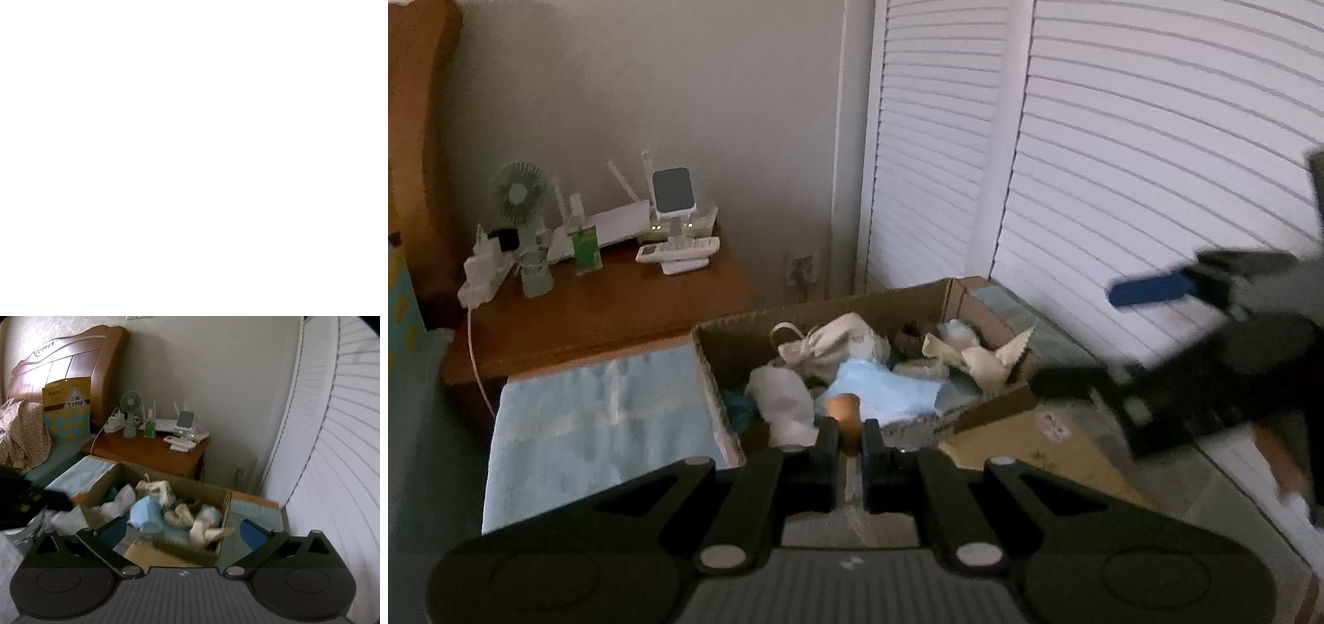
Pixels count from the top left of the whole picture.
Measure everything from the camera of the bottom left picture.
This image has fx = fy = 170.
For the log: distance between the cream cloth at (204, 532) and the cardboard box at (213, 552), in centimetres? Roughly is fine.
Just about 4 centimetres.
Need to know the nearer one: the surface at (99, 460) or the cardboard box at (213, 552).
The cardboard box at (213, 552).
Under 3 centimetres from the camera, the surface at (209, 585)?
no
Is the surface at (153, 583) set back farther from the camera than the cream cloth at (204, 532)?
no
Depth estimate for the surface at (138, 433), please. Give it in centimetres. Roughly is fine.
It's 79 centimetres away.
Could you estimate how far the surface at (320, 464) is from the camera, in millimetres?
Estimated at 272 millimetres.
